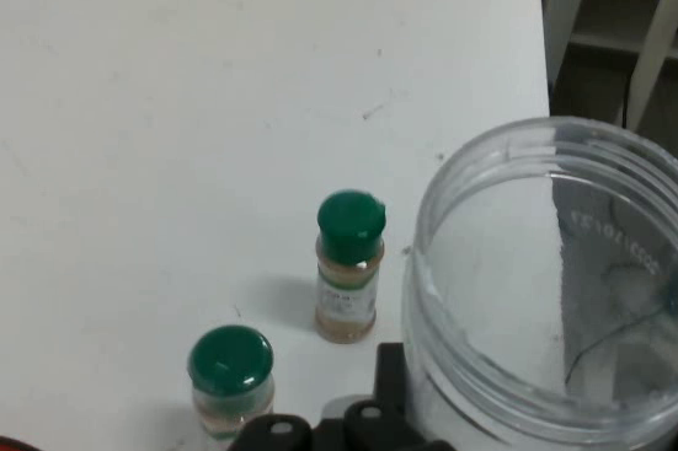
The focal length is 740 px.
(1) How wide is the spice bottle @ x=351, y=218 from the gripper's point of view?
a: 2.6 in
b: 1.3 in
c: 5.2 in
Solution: b
